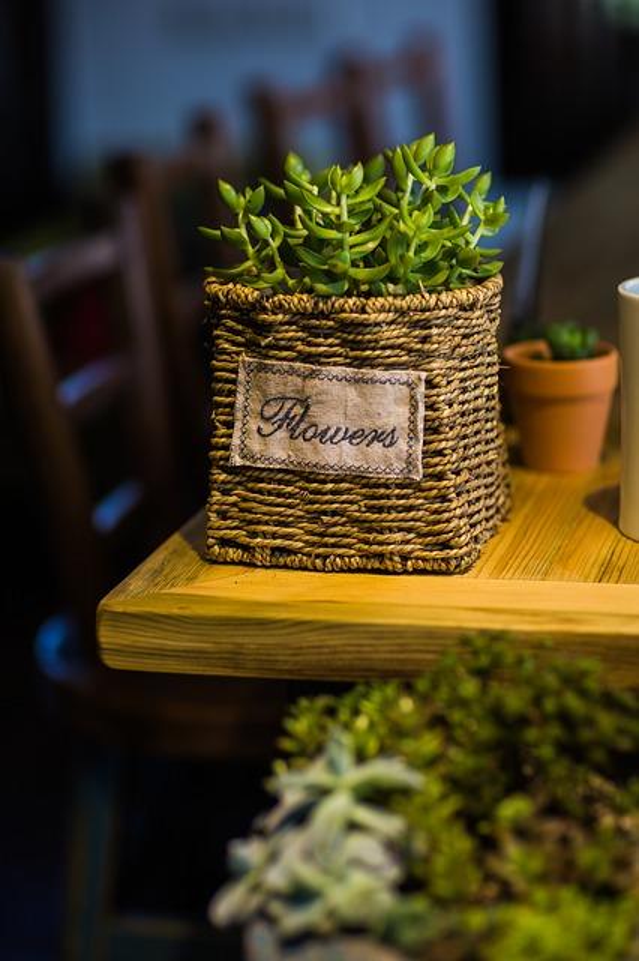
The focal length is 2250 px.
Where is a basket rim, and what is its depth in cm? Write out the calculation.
Position in the image: (345, 301)
Opposite edges: (210, 301), (501, 289)
Span in the image = sqrt((501 - 210)**2 + (301 - 289)**2) = 291 px
Real span ~ 13.6 cm
Depth = focal length * real span / span in the image = 2250 * 13.6 / 291 = 105.2 cm
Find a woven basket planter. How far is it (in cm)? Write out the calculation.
Position in the image: (365, 500)
Opposite edges: (215, 560), (500, 302)
Span in the image = sqrt((500 - 215)**2 + (560 - 302)**2) = 384 px
Real span ~ 18.3 cm
Depth = focal length * real span / span in the image = 2250 * 18.3 / 384 = 107.2 cm
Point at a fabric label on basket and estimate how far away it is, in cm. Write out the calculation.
Position in the image: (329, 419)
Opposite edges: (236, 412), (422, 427)
Span in the image = sqrt((422 - 236)**2 + (427 - 412)**2) = 187 px
Real span ~ 8.8 cm
Depth = focal length * real span / span in the image = 2250 * 8.8 / 187 = 105.9 cm
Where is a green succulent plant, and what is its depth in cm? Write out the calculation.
Position in the image: (365, 224)
Opposite edges: (203, 233), (506, 212)
Span in the image = sqrt((506 - 203)**2 + (233 - 212)**2) = 304 px
Real span ~ 14.3 cm
Depth = focal length * real span / span in the image = 2250 * 14.3 / 304 = 105.8 cm
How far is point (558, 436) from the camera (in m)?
1.221
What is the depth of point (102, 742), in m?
1.635
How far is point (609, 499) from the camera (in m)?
1.184
